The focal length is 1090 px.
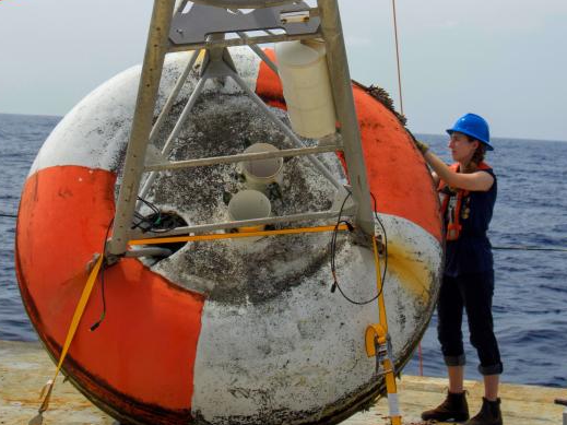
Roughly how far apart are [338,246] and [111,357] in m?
0.97

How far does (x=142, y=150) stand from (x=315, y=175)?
1.07 meters

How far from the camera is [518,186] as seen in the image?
36.2m

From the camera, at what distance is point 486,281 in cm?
487

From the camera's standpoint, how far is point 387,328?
4.07 metres

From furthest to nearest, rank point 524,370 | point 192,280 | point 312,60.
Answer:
point 524,370 > point 192,280 > point 312,60

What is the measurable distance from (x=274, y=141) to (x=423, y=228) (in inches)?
29.9

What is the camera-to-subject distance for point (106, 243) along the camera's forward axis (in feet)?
13.5

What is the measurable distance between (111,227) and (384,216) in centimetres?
108

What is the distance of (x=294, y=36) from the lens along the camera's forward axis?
3.53 metres

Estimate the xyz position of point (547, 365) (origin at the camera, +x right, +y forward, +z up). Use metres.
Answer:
(2.36, 9.68, -1.36)

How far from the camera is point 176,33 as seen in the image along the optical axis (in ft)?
12.1

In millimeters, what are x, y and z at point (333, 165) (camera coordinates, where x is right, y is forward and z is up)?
(214, 4618, 200)

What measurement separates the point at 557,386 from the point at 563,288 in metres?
6.11

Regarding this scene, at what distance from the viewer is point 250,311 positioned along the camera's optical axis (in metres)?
4.06

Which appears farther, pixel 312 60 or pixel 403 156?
pixel 403 156

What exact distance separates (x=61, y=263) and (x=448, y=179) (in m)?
1.72

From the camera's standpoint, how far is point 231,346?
397cm

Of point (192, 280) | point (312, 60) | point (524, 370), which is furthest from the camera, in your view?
point (524, 370)

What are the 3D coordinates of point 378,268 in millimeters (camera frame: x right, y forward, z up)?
(359, 4102, -211)

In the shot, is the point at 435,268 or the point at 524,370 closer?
the point at 435,268

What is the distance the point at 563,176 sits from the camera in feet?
144

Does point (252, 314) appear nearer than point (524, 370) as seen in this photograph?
Yes
